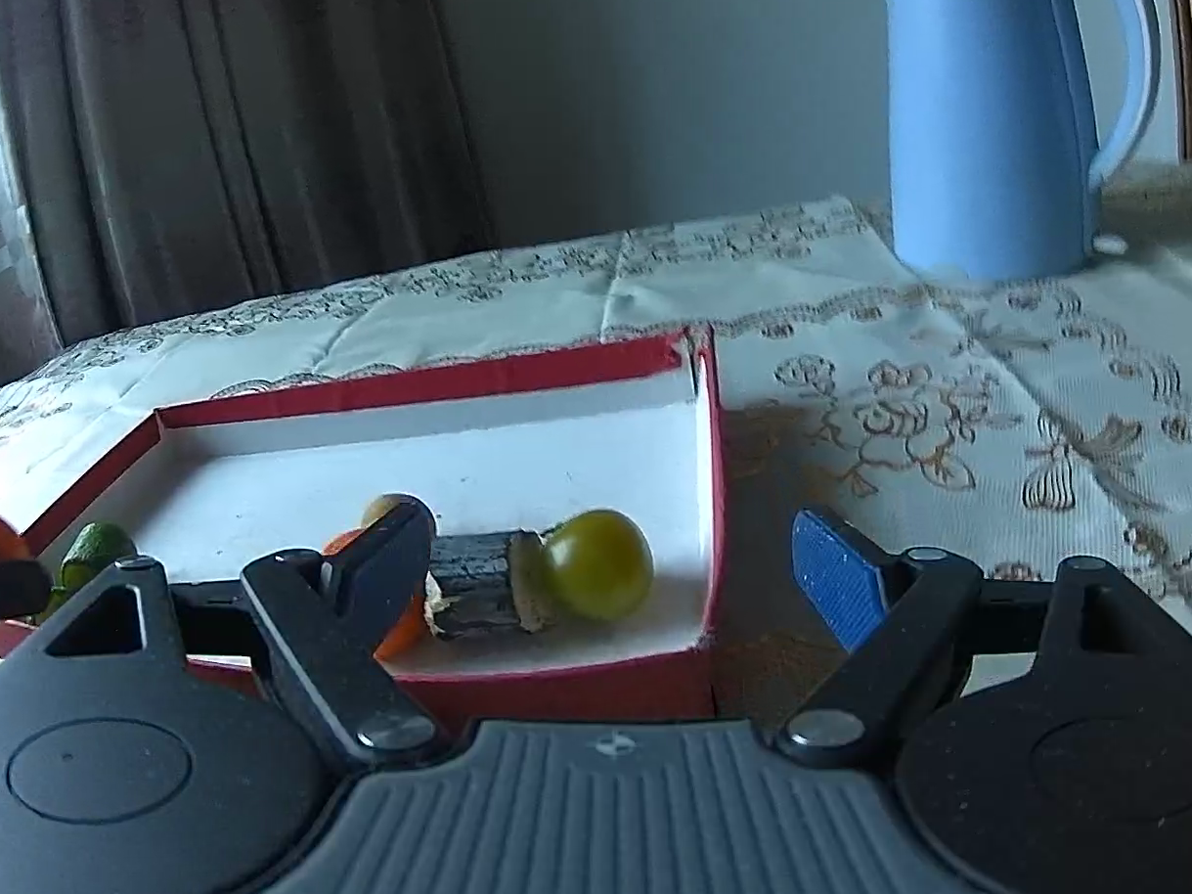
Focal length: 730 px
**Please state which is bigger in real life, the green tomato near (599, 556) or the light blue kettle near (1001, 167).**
the light blue kettle

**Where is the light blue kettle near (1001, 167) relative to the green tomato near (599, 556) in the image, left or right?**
right

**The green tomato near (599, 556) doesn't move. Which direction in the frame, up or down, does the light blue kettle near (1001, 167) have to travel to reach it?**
down

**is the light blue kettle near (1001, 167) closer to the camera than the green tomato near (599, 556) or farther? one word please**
farther

